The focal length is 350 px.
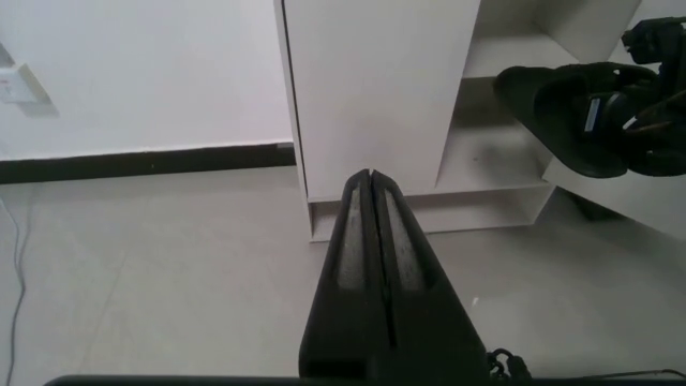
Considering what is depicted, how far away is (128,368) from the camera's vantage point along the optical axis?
0.51 meters

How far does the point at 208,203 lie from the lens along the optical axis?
690mm

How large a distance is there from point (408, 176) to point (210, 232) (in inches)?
15.00

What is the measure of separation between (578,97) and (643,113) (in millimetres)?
61

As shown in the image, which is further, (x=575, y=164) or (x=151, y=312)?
(x=151, y=312)

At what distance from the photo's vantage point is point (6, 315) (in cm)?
55.9

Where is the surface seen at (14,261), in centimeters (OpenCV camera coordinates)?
(-59.2, 11.7, 62.0)

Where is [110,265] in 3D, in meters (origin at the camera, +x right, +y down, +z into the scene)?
(-0.411, 0.123, 0.612)

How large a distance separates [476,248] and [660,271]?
316mm

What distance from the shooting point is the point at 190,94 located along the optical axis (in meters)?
0.63

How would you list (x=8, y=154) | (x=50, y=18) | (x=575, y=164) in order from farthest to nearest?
(x=8, y=154) > (x=50, y=18) > (x=575, y=164)

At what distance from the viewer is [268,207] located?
0.68m

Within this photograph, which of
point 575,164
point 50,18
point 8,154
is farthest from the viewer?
point 8,154

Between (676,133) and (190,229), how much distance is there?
2.215 ft

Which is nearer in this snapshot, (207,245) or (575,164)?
(575,164)

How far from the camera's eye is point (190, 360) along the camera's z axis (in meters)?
0.51

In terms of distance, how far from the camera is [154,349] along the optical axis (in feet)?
1.71

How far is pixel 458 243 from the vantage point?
2.095ft

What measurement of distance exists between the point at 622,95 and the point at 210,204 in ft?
2.12

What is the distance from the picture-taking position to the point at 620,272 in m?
0.60

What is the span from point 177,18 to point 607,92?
58.4 centimetres

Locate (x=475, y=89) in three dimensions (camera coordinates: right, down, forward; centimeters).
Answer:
(26.2, -21.1, 68.2)
